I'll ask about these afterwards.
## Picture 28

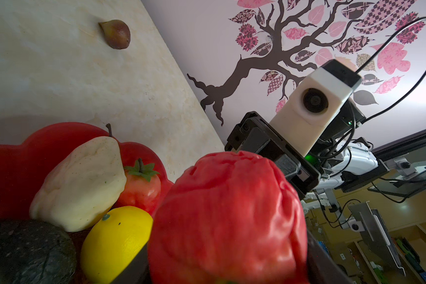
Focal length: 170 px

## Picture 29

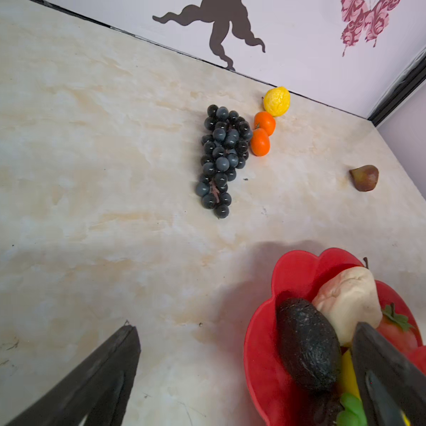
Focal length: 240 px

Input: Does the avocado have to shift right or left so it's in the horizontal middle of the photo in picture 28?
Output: Right.
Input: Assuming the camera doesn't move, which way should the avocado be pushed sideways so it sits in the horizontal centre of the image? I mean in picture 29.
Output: Left.
